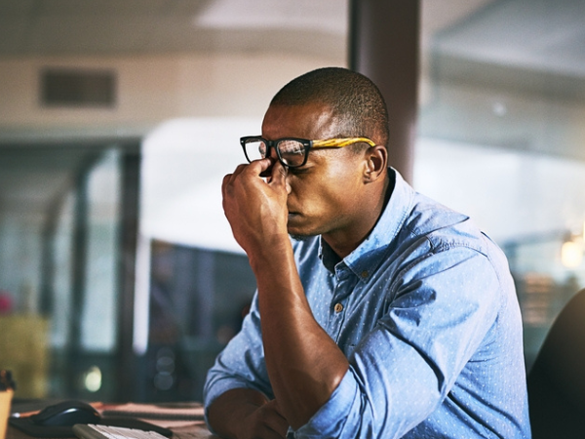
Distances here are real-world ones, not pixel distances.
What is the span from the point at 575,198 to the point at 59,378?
11.3 feet

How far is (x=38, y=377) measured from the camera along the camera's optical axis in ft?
16.6

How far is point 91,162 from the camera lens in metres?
5.12

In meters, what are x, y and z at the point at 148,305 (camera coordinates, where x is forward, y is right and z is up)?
(5.07, -0.96, -0.57)

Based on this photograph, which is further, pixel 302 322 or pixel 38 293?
pixel 38 293

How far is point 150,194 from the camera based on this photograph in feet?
16.6

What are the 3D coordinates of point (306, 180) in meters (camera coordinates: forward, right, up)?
(1.30, 0.02, 0.07)

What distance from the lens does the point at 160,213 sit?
5061 millimetres

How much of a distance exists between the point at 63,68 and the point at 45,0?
49 cm

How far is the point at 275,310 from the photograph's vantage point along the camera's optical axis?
109 cm

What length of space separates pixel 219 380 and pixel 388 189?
506 millimetres

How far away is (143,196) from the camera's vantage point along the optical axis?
16.6ft

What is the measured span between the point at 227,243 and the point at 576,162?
215cm

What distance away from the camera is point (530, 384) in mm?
1543

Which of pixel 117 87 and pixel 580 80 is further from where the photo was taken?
pixel 117 87

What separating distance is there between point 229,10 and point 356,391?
419cm

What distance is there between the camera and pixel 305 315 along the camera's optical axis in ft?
3.55

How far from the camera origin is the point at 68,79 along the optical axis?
498 cm

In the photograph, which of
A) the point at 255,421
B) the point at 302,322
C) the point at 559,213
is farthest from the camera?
the point at 559,213

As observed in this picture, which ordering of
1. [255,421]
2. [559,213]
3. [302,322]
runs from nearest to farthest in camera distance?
[302,322], [255,421], [559,213]

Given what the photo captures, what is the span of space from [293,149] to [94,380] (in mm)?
4206

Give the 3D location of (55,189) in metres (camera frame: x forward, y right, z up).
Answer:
(5.14, -1.61, 0.20)
